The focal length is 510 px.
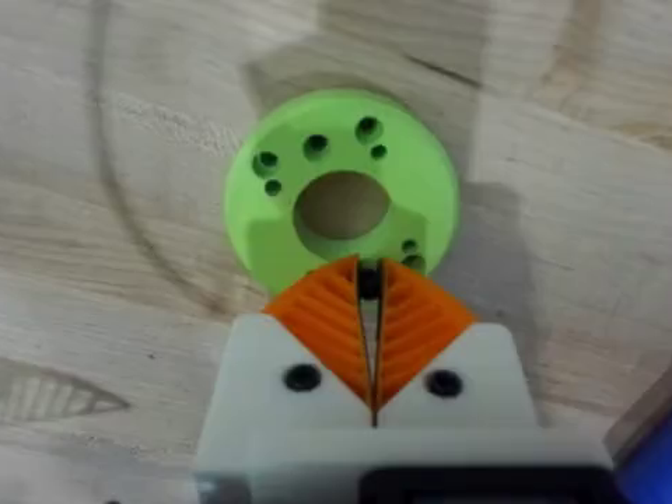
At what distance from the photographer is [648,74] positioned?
0.611 feet

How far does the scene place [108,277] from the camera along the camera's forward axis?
22.6 cm

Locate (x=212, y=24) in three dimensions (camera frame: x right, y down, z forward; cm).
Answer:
(-4.3, -7.9, 17.8)

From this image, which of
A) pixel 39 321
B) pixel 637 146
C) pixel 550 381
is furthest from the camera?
pixel 550 381

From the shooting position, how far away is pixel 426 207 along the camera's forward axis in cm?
18.9

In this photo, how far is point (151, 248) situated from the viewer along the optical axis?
21.9 cm

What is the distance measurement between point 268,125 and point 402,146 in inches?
1.85

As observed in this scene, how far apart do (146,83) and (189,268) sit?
0.078 meters

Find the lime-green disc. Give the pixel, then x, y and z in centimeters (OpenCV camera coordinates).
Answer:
[339, 182], at (0.2, -2.8, 20.3)

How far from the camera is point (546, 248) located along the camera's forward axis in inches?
8.72

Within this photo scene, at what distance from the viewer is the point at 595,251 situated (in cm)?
22.3

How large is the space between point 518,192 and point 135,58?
0.508 feet

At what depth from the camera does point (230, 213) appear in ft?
0.626

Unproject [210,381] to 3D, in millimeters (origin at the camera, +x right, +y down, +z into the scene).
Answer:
(-61, 64, 255)

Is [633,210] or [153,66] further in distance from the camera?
[633,210]

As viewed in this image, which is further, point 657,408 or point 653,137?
point 657,408

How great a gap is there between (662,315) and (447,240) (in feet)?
0.420

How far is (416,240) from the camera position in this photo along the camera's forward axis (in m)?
0.196
